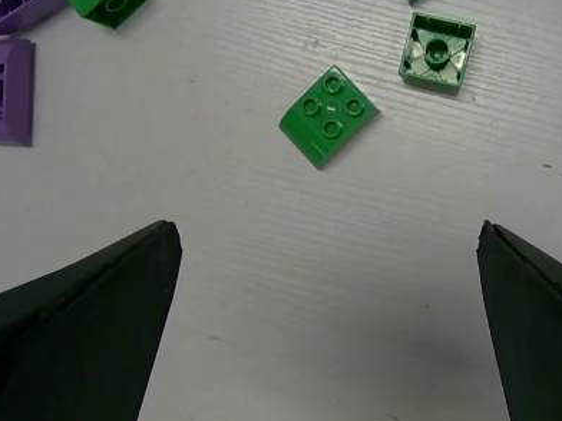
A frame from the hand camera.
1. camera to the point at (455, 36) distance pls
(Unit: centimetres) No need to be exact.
Somewhere near 27 centimetres.
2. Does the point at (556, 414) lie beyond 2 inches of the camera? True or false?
true
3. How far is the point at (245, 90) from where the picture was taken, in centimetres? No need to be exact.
The depth is 32 centimetres.
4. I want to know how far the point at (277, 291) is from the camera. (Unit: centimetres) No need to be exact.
Estimated at 33 centimetres.
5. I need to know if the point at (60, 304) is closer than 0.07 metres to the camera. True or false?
false
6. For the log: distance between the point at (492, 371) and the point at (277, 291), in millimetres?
roughly 126 millimetres
